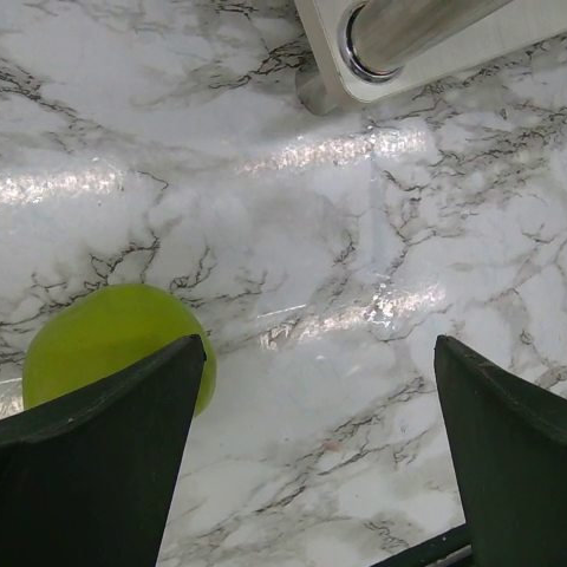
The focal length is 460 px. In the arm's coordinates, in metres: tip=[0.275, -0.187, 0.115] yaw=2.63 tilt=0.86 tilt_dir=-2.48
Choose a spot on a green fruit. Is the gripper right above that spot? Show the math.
Green fruit: at (116, 325)
Where the gripper would land: (245, 307)
Offset right in the picture ≈ -0.060 m
Offset up in the picture ≈ 0.004 m
Picture right, in the arm's axes = (cos(yaw), sin(yaw)) = (cos(2.63), sin(2.63)) = (-0.872, 0.490)
Picture up, in the arm's axes = (-sin(yaw), cos(yaw)) = (-0.490, -0.872)
Move = offset right · picture right + offset up · picture up = -0.060 · (-0.872, 0.490) + 0.004 · (-0.490, -0.872) = (0.050, -0.033) m
Goal = tip + move = (0.275, -0.187) + (0.050, -0.033) = (0.325, -0.220) m
Length of the move = √(0.050² + (-0.033)²) = 0.060 m
Lined up (within 0.02 m)? 0.060 ≥ 0.02, so no
